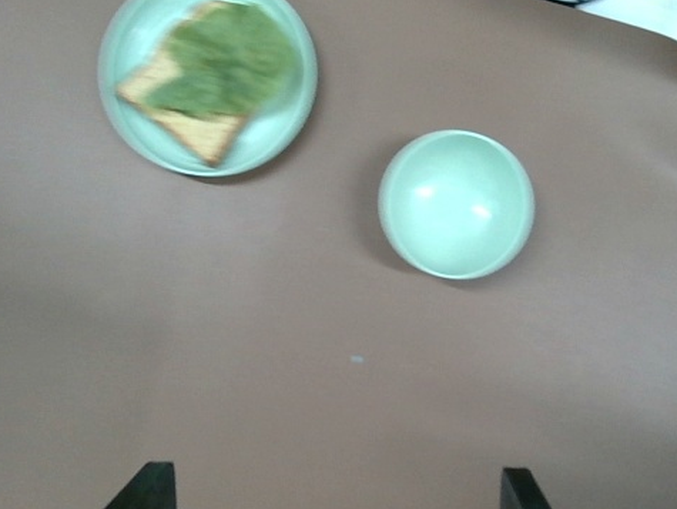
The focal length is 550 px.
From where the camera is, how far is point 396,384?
544mm

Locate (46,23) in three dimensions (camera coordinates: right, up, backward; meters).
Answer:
(-0.289, 0.228, -0.577)

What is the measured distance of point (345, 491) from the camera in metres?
0.540

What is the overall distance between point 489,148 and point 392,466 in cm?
32.4

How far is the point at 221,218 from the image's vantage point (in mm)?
560

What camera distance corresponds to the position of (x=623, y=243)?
1.786 ft

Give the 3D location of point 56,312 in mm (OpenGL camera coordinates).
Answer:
(-279, -59, -561)

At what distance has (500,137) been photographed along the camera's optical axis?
555 millimetres

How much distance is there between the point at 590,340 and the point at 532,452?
5.06 inches

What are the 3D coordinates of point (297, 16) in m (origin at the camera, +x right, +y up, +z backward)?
(-0.040, 0.232, -0.556)

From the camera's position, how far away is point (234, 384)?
21.66 inches

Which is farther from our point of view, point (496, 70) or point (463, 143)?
point (496, 70)

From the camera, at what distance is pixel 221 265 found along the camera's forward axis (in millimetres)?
558

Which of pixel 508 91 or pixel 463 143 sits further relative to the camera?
pixel 508 91

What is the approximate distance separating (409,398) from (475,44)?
0.363m

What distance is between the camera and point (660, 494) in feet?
1.732

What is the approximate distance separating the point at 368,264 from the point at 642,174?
29.4 cm

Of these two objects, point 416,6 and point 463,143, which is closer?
point 463,143

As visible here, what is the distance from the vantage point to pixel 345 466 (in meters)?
0.541

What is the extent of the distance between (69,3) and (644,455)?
73.6cm

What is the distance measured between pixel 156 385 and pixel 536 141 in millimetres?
453
